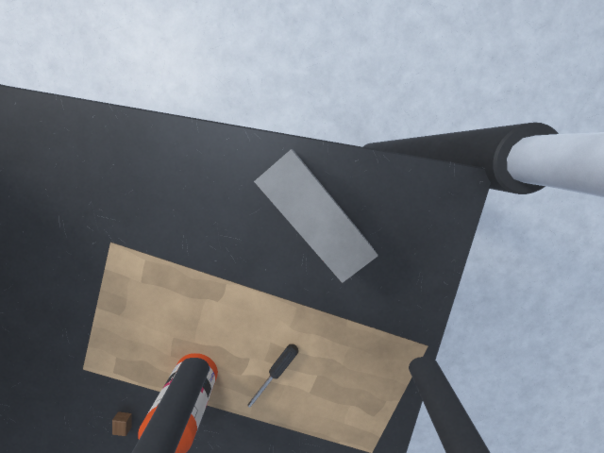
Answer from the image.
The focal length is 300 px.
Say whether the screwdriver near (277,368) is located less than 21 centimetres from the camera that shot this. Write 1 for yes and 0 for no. 0
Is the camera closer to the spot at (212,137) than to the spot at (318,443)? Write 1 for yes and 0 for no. 1
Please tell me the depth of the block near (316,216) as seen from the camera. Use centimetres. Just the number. 35.0
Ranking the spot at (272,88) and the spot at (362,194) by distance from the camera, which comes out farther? spot at (272,88)
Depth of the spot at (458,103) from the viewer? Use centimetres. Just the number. 121.8
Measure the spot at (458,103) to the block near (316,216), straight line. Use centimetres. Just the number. 116.9
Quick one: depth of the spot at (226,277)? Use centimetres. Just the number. 44.3
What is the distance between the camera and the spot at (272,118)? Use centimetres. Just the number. 123.1
